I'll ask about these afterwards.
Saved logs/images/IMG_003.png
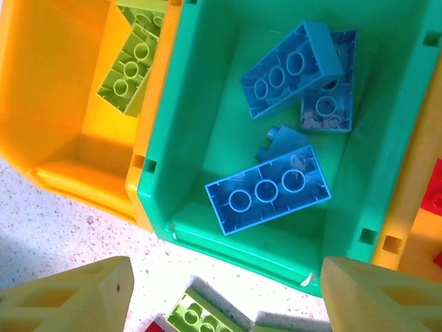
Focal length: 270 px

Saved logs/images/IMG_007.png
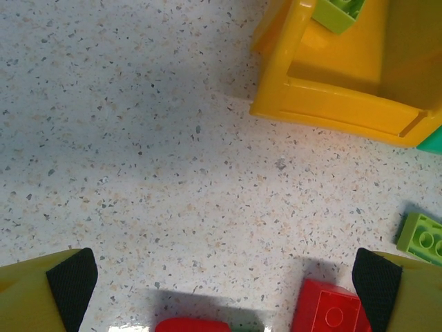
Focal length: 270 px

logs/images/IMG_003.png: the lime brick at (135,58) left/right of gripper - left
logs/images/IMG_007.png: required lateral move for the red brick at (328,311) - right
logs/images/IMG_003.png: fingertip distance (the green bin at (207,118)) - 5 inches
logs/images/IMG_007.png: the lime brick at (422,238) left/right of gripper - right
